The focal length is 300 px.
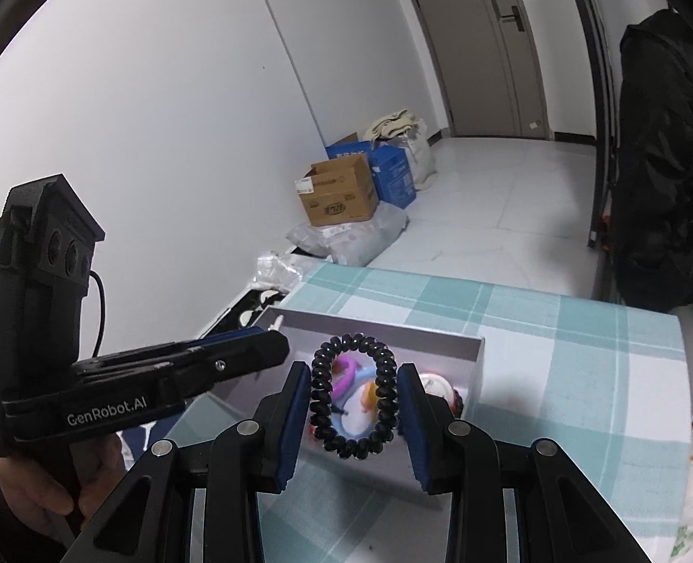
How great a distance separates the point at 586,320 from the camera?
0.640ft

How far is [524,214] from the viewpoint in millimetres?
1053

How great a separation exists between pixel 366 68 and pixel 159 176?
1293 mm

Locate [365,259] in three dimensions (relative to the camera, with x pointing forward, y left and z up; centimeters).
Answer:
(108.3, -7.0, 7.9)

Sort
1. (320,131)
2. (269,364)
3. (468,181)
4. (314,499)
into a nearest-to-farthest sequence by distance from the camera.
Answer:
(269,364) → (314,499) → (320,131) → (468,181)

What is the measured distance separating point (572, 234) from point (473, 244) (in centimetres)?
40.6

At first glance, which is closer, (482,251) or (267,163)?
(482,251)

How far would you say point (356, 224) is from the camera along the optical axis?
110.8 cm

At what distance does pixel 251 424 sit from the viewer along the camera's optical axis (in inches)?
2.94

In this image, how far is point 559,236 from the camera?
0.885 m

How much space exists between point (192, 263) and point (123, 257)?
25.3cm

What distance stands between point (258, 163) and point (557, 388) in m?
1.128

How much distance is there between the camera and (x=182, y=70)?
69.4cm

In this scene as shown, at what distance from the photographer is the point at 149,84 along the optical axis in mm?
623

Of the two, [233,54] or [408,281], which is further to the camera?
[233,54]

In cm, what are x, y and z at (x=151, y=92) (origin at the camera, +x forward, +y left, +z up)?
(64.3, 61.9, 60.5)

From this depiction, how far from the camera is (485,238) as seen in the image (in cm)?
101.7

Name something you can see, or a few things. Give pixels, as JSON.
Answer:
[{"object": "box", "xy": [472, 350]}, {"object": "black coiled hair tie", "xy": [354, 398]}]
